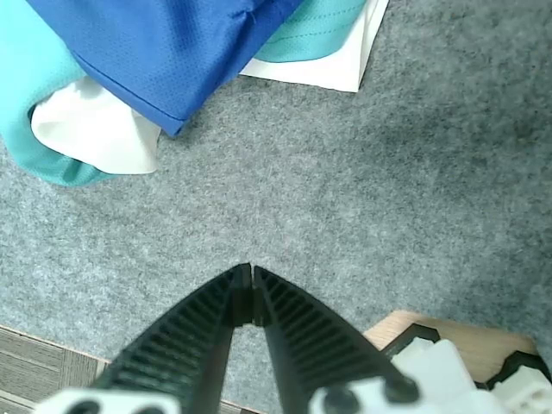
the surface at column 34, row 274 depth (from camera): 260 millimetres
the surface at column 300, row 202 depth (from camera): 216 millimetres
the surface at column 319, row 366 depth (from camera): 87 millimetres
